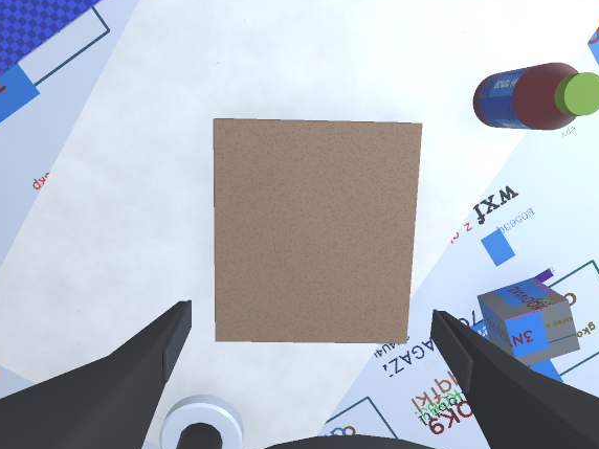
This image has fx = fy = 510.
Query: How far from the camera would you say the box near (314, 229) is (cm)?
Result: Approximately 44.6 cm
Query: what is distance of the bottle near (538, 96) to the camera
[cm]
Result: Approximately 38.5 cm
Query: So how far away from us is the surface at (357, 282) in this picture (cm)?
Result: Approximately 45.7 cm
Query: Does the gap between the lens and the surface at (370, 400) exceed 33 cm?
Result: Yes
